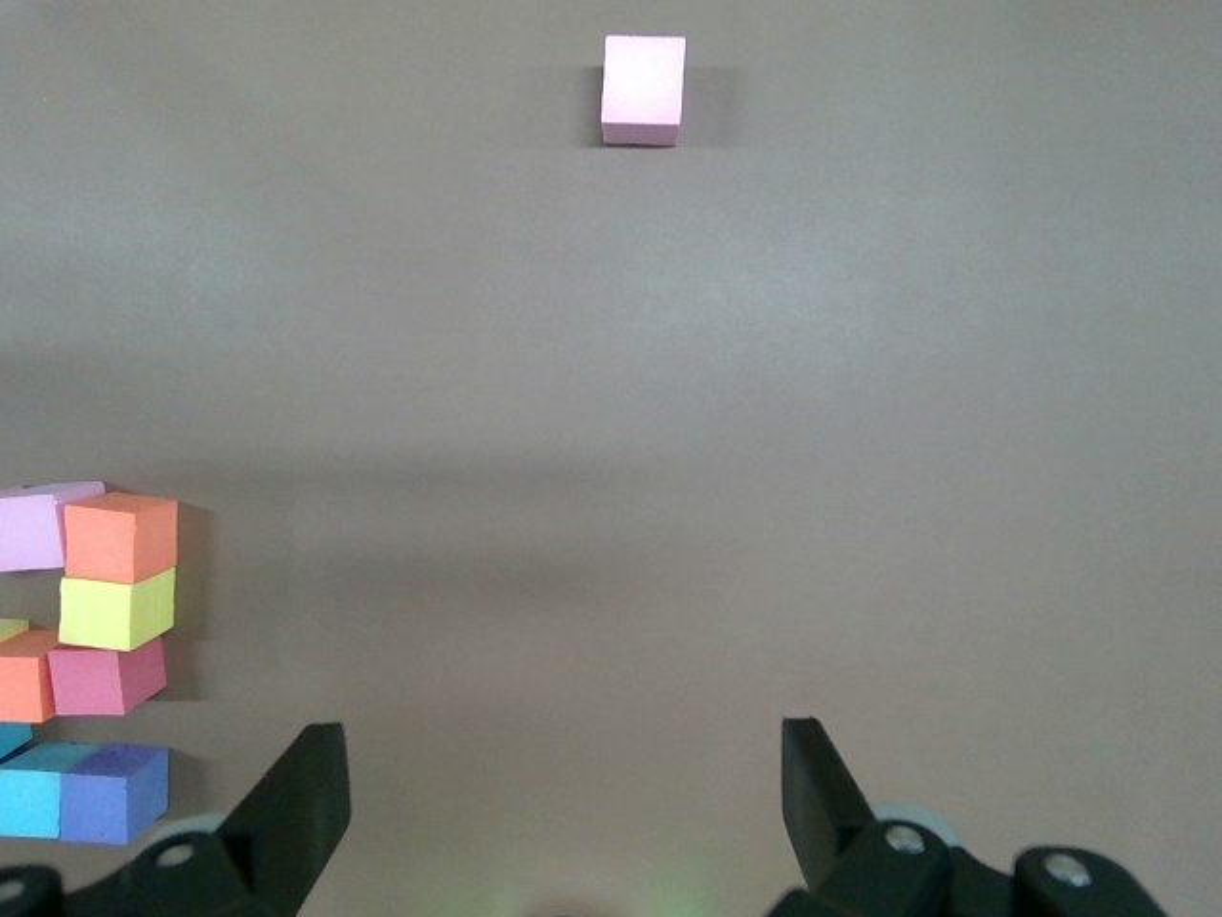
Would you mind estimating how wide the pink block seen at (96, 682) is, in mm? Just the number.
56
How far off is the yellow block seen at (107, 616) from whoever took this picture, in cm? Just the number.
61.7
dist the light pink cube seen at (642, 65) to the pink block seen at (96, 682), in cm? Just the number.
67.3
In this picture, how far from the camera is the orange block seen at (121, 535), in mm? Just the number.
606
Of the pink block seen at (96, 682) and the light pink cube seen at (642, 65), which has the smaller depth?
light pink cube
